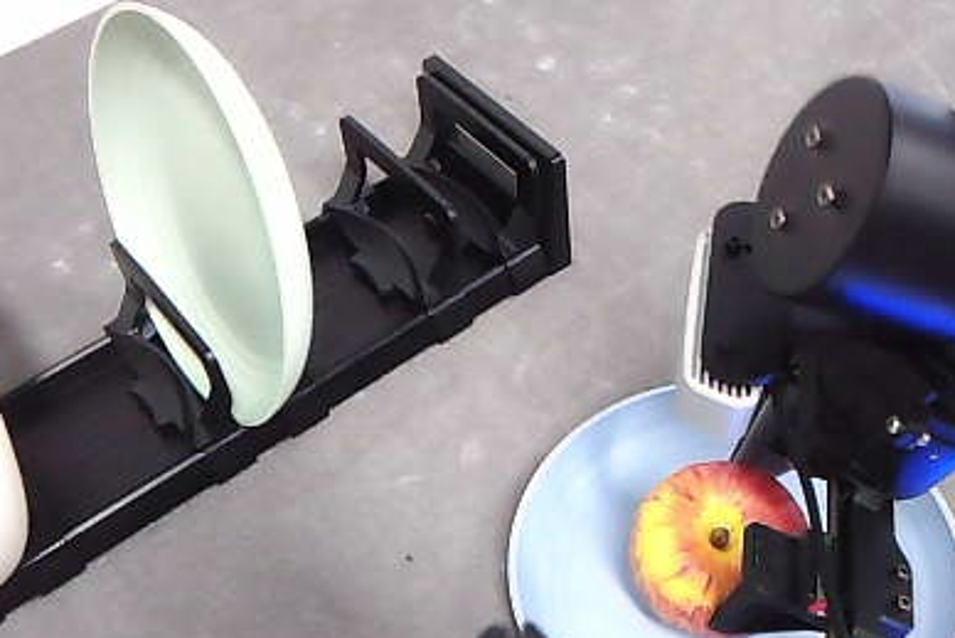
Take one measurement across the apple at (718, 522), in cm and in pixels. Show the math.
Real size ≈ 7.3 cm
Edges: (655, 612), (754, 471)
Size in the image = sqrt((754 - 655)^2 + (612 - 471)^2) = 172 px
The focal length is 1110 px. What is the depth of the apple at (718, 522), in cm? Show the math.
Distance = focal length * real size / size in the image = 1110 * 7.3 / 172 = 47.1 cm
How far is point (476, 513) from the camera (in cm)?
54.7
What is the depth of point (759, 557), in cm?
42.9
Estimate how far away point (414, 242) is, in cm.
63.2
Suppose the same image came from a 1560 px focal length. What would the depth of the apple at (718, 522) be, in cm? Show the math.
Distance = focal length * real size / size in the image = 1560 * 7.3 / 172 = 66.2 cm
